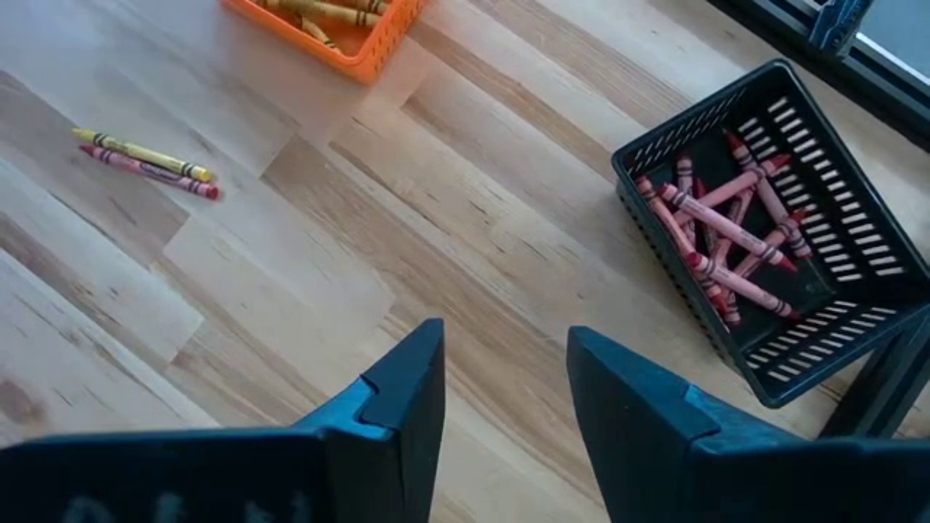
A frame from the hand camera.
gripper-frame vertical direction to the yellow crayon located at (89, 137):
up
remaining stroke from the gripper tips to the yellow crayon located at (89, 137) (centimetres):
21.1
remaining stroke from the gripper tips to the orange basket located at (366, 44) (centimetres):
18.6
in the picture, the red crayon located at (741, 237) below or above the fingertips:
above
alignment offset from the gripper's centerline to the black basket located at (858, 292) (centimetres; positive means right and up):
[21.7, -5.8]
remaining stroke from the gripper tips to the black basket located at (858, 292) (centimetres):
15.7
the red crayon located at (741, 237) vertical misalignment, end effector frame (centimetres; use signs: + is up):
-2.6
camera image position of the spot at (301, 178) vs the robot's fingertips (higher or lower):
higher
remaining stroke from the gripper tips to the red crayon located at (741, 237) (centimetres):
16.3
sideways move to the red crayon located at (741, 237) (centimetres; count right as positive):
14.4
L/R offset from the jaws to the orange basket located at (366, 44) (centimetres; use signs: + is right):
-6.9
